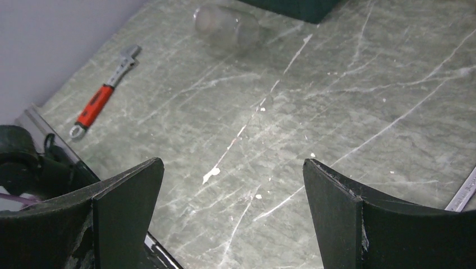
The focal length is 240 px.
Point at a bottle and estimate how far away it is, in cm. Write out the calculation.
Position in the image: (227, 26)
Endpoints: (193, 19), (259, 36)
Size in the image = √((259 − 193)² + (36 − 19)²) = 68 px
True size ≈ 13.3 cm
Distance = focal length × true size / size in the image = 240 × 13.3 / 68 = 46.9 cm
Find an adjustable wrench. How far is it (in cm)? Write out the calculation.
Position in the image: (93, 109)
Endpoints: (75, 139), (137, 45)
Size in the image = √((137 − 75)² + (139 − 45)²) = 113 px
True size ≈ 25.2 cm
Distance = focal length × true size / size in the image = 240 × 25.2 / 113 = 53.5 cm
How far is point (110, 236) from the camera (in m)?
0.09
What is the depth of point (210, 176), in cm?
37.2
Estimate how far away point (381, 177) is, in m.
0.30
